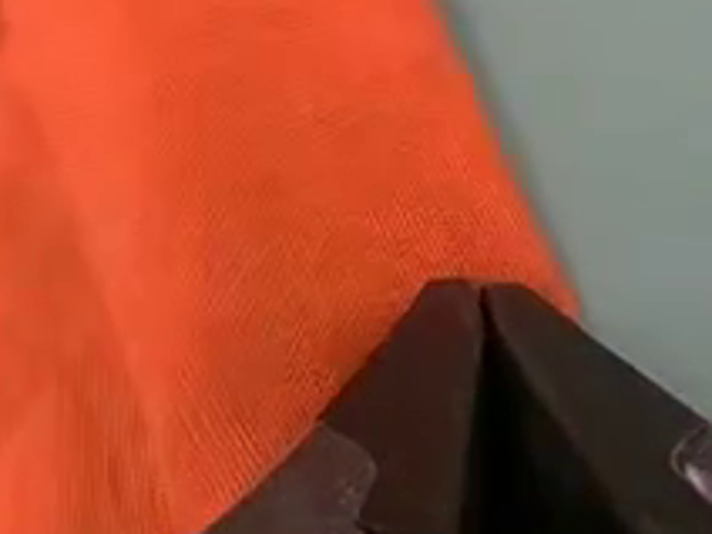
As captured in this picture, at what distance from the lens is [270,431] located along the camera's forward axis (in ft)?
0.359

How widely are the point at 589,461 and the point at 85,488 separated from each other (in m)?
0.063

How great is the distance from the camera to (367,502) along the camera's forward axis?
0.066 metres

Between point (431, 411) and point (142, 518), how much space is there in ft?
0.154

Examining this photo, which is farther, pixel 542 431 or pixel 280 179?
pixel 280 179

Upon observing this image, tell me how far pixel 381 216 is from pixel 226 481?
31 millimetres

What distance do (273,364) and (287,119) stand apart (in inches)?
1.04

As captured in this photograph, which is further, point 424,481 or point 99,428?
point 99,428

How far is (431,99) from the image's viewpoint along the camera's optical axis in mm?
118

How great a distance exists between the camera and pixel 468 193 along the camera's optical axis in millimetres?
115

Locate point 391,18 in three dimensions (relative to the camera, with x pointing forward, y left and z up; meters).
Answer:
(0.120, -0.004, 0.028)

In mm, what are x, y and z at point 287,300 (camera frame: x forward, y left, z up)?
(113, 7, -3)

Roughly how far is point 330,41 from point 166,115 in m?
0.020

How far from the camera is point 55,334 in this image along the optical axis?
0.122 metres

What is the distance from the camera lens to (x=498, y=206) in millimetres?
115

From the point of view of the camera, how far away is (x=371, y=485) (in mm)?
68

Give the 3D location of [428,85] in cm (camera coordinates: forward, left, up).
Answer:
(11.8, -0.8, 2.0)

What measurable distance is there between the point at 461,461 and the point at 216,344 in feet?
0.150

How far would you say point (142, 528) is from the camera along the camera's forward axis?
4.48 inches

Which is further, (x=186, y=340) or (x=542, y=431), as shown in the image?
(x=186, y=340)

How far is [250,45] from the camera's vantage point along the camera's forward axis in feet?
0.395
